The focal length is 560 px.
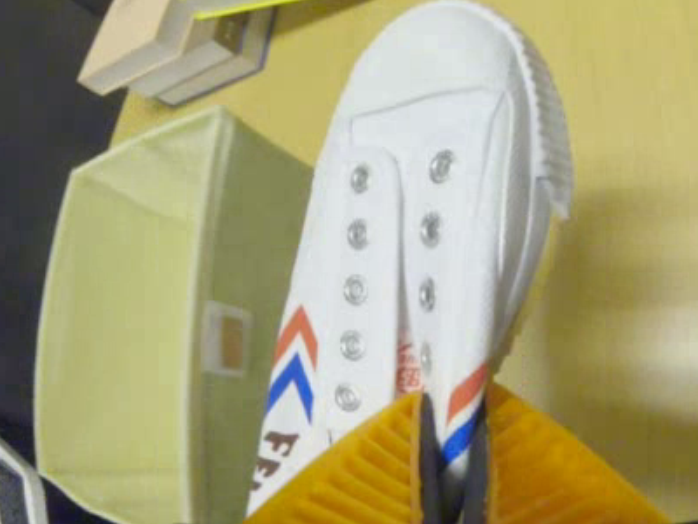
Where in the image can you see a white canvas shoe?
[423, 219]

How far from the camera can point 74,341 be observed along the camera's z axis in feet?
1.314

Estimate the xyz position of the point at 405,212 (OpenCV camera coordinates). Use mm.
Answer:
(15, -15, 152)

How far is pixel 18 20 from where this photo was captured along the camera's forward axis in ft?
2.942

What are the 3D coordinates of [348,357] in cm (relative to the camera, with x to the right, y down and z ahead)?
(-0.1, 3.0, 15.4)

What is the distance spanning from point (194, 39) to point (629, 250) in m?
0.469

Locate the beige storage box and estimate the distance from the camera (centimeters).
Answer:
(143,303), 44.9 centimeters

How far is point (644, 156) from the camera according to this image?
0.291 metres

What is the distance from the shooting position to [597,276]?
29.4cm

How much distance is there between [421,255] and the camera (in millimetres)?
145

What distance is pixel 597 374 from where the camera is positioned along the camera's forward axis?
0.279m

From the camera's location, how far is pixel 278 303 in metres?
0.312

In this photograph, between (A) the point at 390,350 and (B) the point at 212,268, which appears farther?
(B) the point at 212,268

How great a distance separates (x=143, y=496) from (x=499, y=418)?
1.082 ft

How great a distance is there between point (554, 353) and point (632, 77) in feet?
0.672

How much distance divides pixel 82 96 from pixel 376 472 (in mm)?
1174

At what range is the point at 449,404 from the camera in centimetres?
12.7

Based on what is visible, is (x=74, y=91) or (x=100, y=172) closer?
(x=100, y=172)

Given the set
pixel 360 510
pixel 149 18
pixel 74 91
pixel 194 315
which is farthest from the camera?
pixel 74 91
